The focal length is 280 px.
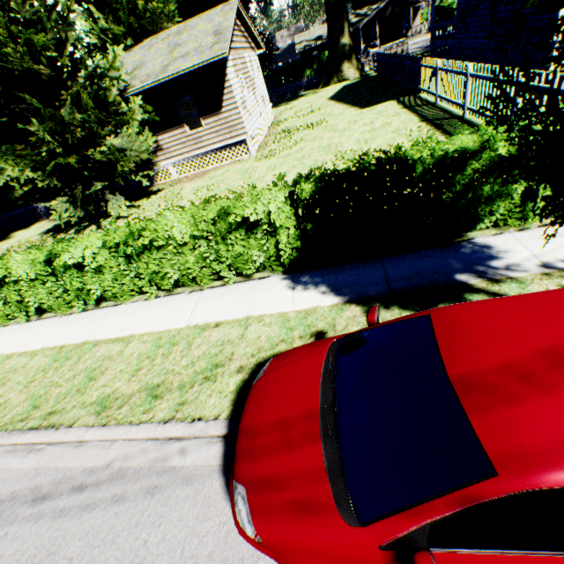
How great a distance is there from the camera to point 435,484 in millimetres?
1754

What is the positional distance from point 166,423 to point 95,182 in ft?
44.6

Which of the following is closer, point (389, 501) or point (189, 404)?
point (389, 501)

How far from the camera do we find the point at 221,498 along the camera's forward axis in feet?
10.8

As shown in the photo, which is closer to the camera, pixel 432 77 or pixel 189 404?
pixel 189 404

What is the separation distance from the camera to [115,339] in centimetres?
612

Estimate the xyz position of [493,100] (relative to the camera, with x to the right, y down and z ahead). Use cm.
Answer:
(191, -164, 255)

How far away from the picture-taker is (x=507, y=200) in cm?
484

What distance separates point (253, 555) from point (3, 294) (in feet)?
29.7

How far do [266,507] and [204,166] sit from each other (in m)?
17.0

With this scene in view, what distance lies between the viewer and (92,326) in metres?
6.82

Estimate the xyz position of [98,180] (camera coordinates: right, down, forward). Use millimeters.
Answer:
(-8832, -4892, 13555)

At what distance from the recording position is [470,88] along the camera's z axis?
9.90 meters

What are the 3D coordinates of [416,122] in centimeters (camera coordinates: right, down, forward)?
(560, -666, 1174)

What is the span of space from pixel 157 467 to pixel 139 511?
0.47m

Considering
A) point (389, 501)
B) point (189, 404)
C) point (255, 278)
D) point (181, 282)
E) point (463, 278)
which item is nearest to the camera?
point (389, 501)

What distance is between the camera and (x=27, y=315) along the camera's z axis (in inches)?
339

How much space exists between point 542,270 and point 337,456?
4291 millimetres

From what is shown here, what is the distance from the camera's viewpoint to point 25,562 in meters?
3.38

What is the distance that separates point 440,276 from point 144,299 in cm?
655

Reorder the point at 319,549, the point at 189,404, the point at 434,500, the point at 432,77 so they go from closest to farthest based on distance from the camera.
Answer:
the point at 434,500 < the point at 319,549 < the point at 189,404 < the point at 432,77

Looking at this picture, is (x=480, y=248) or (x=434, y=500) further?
(x=480, y=248)

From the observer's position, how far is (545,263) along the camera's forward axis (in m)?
4.33
